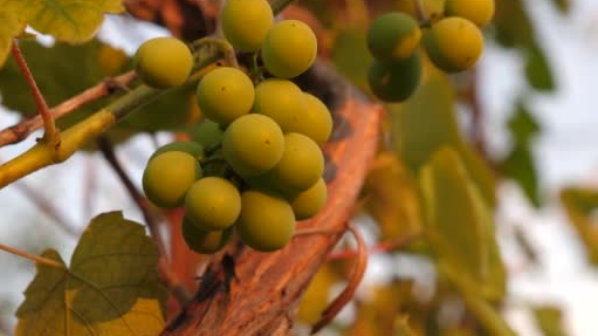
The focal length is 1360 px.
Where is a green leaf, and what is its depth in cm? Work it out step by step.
Pixel: (460, 224)
Edge pixels: (433, 155), (493, 300)
Apparent size = sqrt((493 - 433)^2 + (300 - 155)^2) = 157 px
Physical size: about 6.5 cm
Depth = focal length * physical size / apparent size = 1360 * 6.5 / 157 = 56.3 cm
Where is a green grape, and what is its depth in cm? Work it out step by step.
Pixel: (253, 144)
Edge pixels: (231, 165), (275, 123)
Apparent size = sqrt((275 - 231)^2 + (165 - 123)^2) = 61 px
Physical size: about 1.5 cm
Depth = focal length * physical size / apparent size = 1360 * 1.5 / 61 = 33.4 cm
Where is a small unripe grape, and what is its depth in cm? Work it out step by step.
Pixel: (265, 221)
Edge pixels: (248, 190), (280, 247)
Apparent size = sqrt((280 - 248)^2 + (247 - 190)^2) = 65 px
Physical size: about 1.6 cm
Depth = focal length * physical size / apparent size = 1360 * 1.6 / 65 = 33.5 cm
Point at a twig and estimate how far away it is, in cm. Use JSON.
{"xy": [35, 123], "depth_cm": 35.5}
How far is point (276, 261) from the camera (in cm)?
40.0
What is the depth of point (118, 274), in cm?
38.1
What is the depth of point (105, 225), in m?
0.387
